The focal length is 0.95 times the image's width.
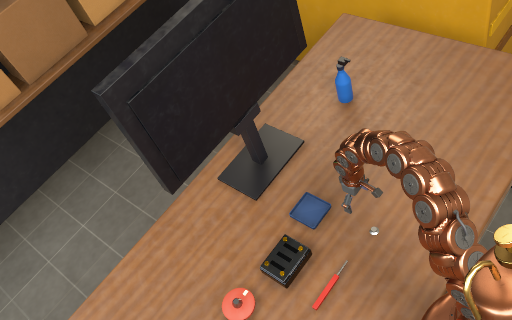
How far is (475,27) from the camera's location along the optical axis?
2409mm

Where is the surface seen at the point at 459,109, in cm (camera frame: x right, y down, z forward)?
(82.3, -20.4, 197.0)

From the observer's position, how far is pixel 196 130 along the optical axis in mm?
1644

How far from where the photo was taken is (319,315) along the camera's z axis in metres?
1.618

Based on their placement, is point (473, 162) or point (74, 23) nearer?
point (473, 162)

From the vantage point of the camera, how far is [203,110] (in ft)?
5.357

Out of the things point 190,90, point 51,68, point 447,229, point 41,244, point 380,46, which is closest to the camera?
point 447,229

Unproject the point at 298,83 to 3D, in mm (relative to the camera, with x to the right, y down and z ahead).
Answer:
(201, -362, 2306)

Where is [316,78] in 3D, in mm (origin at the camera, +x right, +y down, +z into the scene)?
(285, -384, 2295)

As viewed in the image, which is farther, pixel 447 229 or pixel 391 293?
pixel 391 293

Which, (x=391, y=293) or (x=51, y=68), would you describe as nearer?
(x=391, y=293)

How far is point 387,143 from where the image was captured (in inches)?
47.81

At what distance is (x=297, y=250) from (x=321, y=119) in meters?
0.660

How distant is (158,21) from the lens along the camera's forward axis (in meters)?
3.686

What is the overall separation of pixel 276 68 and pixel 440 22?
1158 mm

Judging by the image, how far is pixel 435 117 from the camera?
197.8cm

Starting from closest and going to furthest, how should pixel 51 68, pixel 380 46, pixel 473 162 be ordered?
pixel 473 162
pixel 380 46
pixel 51 68

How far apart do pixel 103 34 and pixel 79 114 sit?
0.731 meters

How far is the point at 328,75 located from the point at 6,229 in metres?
2.482

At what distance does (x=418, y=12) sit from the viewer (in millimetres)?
2563

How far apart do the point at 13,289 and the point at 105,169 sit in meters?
0.959

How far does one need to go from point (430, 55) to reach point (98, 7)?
198.1 cm

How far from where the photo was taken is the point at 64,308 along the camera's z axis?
2.850 m
